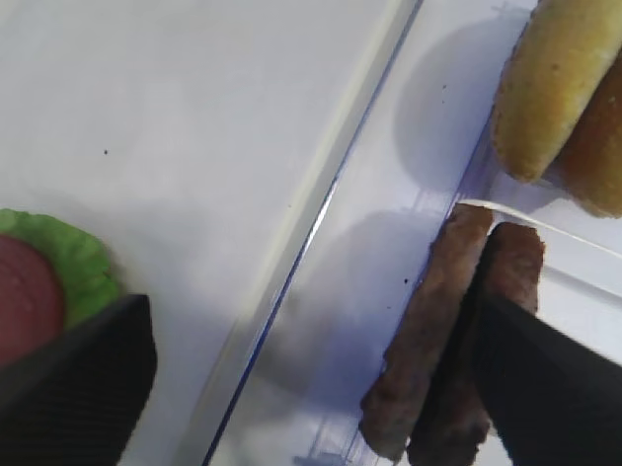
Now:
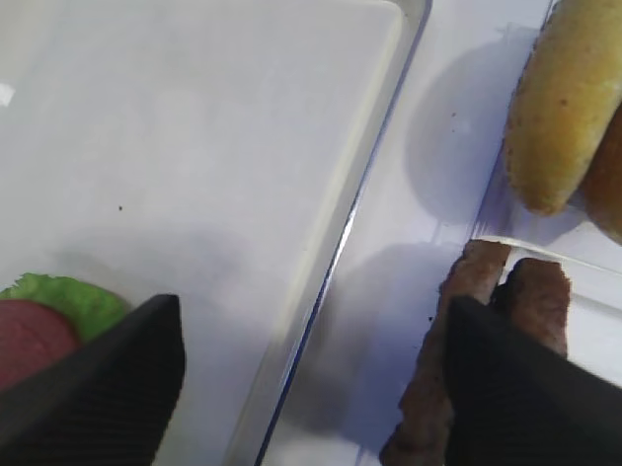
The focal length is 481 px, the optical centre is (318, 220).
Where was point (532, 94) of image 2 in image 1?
[526, 59]
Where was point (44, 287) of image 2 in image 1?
[23, 224]
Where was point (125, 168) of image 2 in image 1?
[112, 113]
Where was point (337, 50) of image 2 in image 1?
[335, 13]
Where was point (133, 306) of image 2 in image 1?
[113, 251]
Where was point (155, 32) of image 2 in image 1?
out of view
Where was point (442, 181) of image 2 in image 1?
[428, 150]
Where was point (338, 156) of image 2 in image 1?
[328, 118]
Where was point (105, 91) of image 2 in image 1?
[96, 33]
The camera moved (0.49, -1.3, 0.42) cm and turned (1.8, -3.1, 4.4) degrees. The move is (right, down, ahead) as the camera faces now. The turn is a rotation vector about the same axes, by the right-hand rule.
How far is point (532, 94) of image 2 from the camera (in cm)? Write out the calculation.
Same point in image 1: (526, 59)
Lens distortion: small
Without the rotation = (526, 59) rotated by (-1.8, 3.1, -4.4) degrees = (542, 55)
Parallax in y = 55 - 94 = -39 px
Pixels from centre = 55 - 220 = -165 px
Depth = (focal length * move down - pixels from centre * move ahead) / parallax = (481 * (-1.3) - (-165) * 0.42) / (-39) = (-625.3 - (-69.3)) / (-39) = -556 / (-39) = 14.3 cm
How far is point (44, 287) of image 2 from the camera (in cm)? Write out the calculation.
Same point in image 1: (23, 224)
Lens distortion: small
Without the rotation = (23, 224) rotated by (-1.8, 3.1, -4.4) degrees = (59, 260)
Parallax in y = 260 - 287 = -27 px
Pixels from centre = 260 - 220 = 40 px
Depth = (focal length * move down - pixels from centre * move ahead) / parallax = (481 * (-1.3) - 40 * 0.42) / (-27) = (-625.3 - 16.8) / (-27) = -642.1 / (-27) = 23.8 cm
